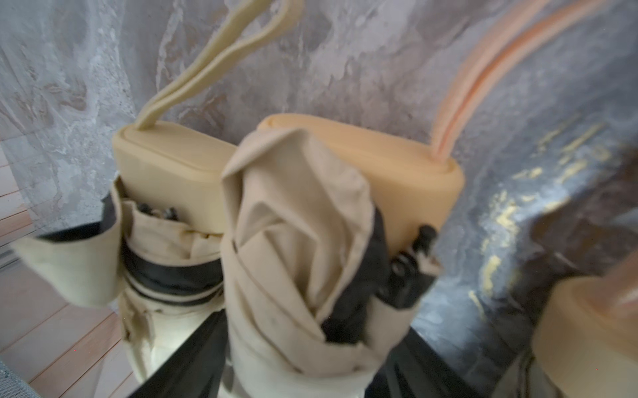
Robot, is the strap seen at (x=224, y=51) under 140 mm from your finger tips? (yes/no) Yes.
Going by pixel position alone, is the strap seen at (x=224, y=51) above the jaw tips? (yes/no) Yes.
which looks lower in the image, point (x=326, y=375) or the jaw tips Point (x=326, y=375).
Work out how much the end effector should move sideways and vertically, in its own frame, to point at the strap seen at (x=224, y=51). Left: 26 mm, up: 94 mm.
